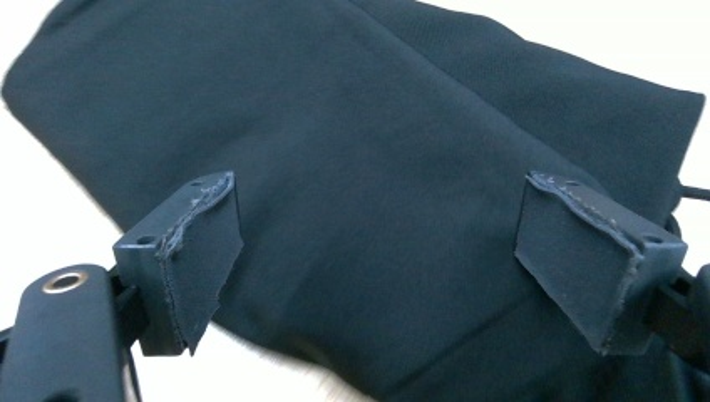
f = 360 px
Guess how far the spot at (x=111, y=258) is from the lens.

Estimated at 17.2 cm.

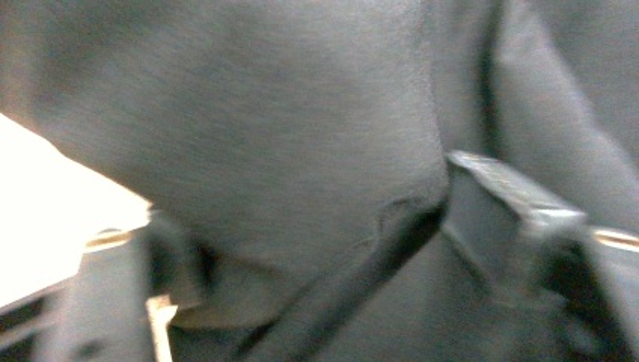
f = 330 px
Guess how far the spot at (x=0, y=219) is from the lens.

Estimated at 10.2 cm.

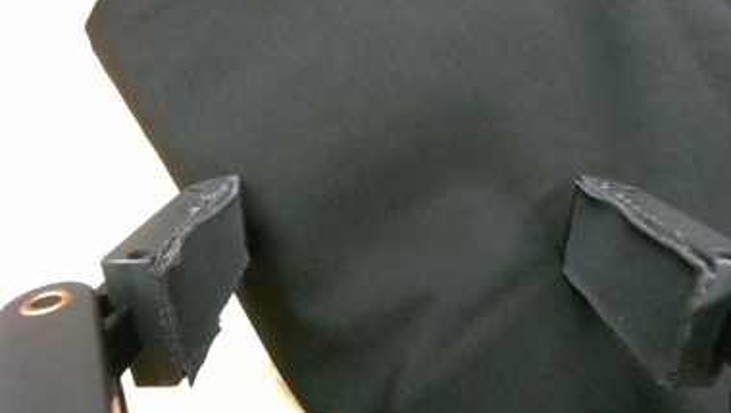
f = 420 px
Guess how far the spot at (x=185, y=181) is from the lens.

Estimated at 15.4 cm.

